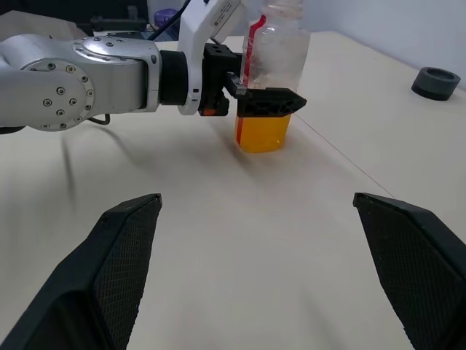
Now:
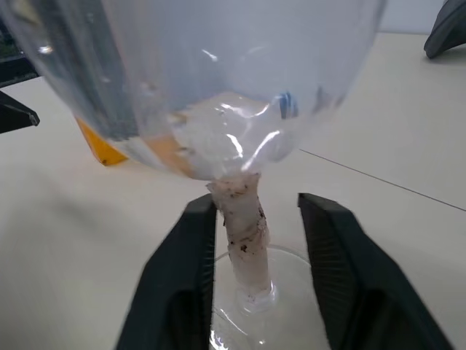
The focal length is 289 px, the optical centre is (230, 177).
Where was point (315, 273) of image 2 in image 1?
on the gripper
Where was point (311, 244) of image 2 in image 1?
on the gripper
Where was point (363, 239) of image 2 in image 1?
on the gripper
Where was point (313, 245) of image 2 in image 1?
on the gripper
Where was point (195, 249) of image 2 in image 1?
on the gripper
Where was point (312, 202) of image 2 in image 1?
on the gripper
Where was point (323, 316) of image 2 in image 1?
on the gripper
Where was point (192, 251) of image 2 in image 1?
on the gripper
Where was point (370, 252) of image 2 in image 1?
on the gripper
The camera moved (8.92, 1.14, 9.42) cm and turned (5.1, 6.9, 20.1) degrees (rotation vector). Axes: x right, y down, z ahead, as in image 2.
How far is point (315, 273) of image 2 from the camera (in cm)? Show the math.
Same point in image 1: it moves with the camera, so can't triangulate
Depth ≈ 8.2 cm
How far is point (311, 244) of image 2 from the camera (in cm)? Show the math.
Same point in image 1: it moves with the camera, so can't triangulate
Depth ≈ 8.7 cm
